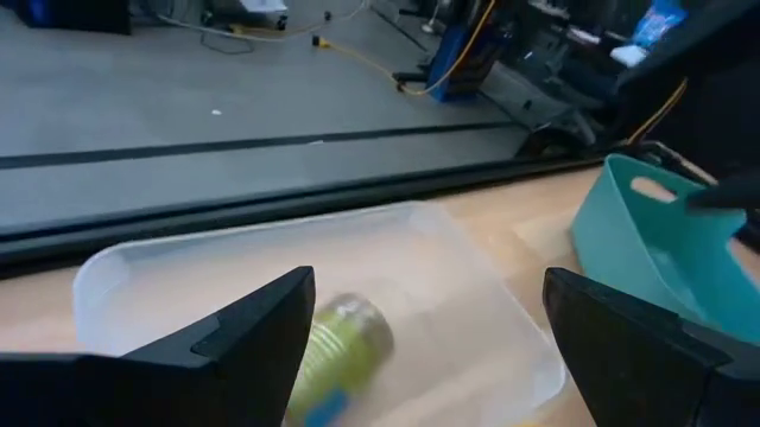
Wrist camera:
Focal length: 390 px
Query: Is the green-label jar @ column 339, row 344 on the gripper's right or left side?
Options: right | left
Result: left
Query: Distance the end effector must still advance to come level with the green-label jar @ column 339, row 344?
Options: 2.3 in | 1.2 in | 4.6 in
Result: 2.3 in
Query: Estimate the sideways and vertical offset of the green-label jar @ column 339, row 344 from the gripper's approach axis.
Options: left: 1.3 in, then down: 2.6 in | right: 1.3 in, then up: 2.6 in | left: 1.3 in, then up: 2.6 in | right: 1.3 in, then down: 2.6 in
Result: left: 1.3 in, then down: 2.6 in
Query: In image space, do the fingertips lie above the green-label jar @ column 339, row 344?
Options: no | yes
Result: yes
